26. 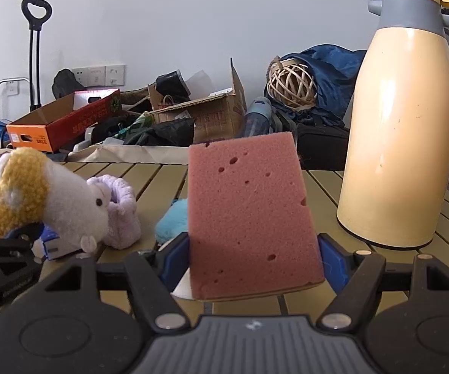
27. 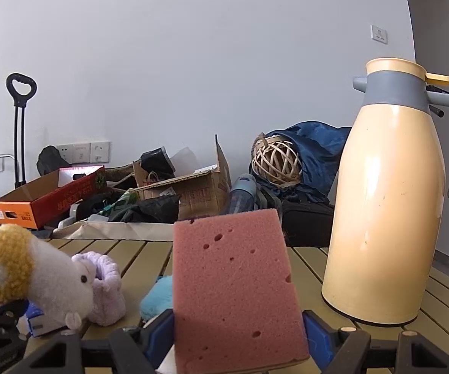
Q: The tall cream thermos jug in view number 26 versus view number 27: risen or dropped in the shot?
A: Risen.
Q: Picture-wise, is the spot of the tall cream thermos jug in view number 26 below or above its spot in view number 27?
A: Above.
